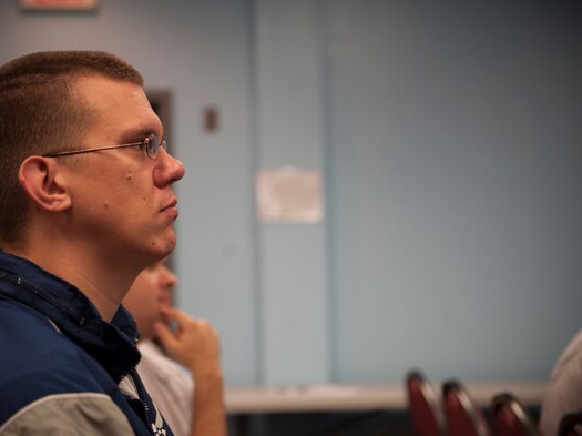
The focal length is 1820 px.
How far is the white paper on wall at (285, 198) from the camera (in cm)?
587.8
